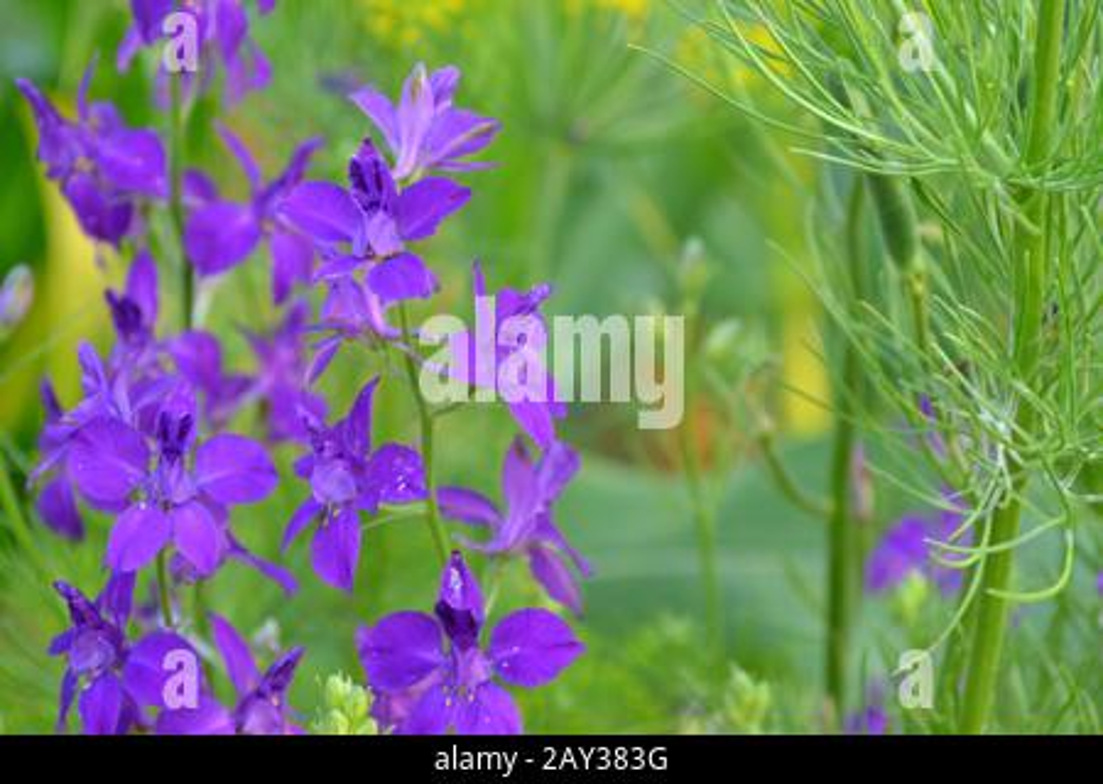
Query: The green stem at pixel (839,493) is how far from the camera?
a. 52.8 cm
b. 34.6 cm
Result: a
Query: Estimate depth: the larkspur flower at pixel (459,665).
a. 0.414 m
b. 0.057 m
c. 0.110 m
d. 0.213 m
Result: a
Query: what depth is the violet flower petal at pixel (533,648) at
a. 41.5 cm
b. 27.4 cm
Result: a
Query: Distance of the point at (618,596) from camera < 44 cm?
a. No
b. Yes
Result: a
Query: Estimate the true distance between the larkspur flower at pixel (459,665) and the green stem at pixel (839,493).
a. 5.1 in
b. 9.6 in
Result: a
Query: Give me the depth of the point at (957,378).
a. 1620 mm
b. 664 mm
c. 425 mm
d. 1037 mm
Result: c
